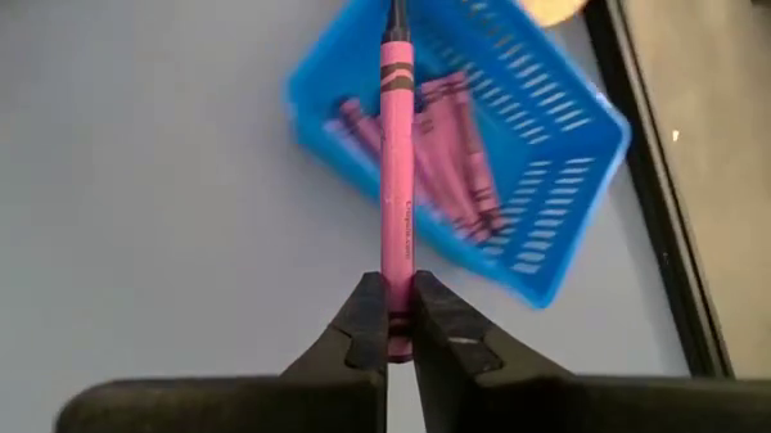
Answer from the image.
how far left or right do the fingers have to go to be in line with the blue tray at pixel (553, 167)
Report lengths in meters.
right by 0.101
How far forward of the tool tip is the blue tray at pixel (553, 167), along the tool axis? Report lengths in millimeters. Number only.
143
